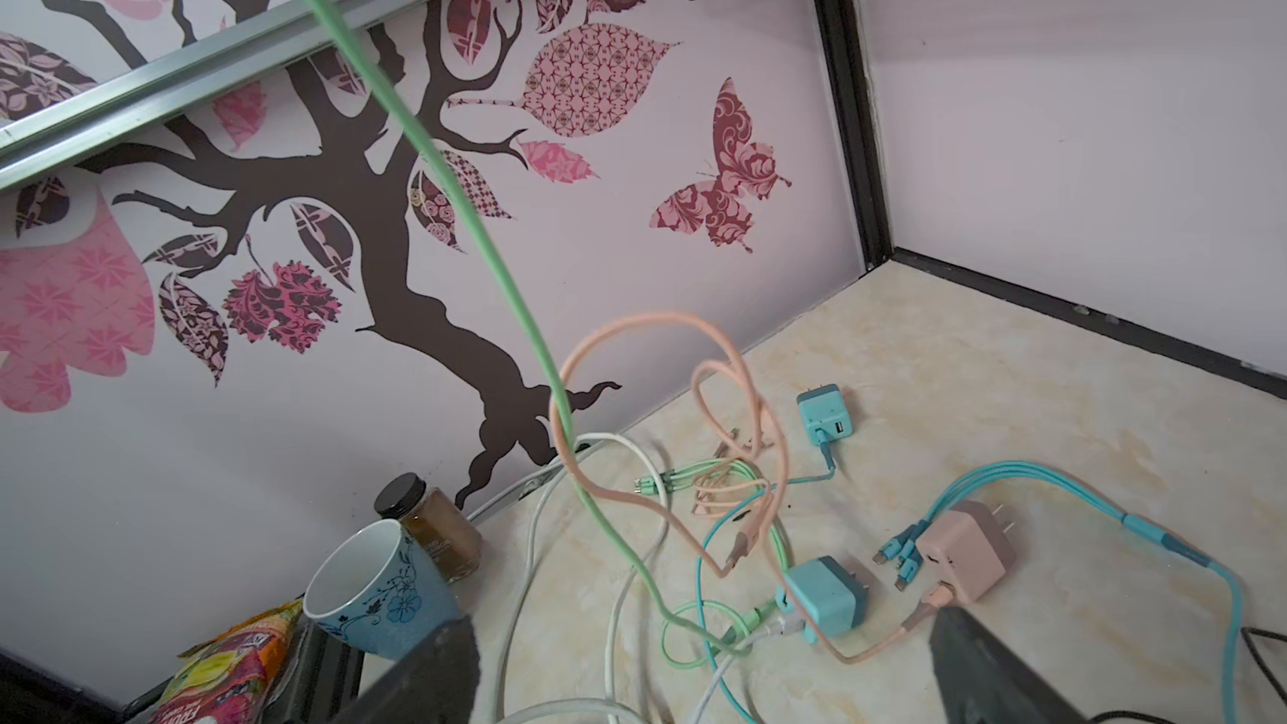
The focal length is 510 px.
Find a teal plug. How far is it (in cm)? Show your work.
Location: (824, 586)
Edges: (806, 610), (850, 574)
Apparent span = √((850 − 806)² + (610 − 574)²) = 57 px
Physical span ≈ 3.8 cm
Depth = focal length × physical span ÷ apparent span = 510 × 3.8 ÷ 57 = 34.0 cm
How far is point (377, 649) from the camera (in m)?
0.40
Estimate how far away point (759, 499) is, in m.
0.44
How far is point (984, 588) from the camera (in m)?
0.32
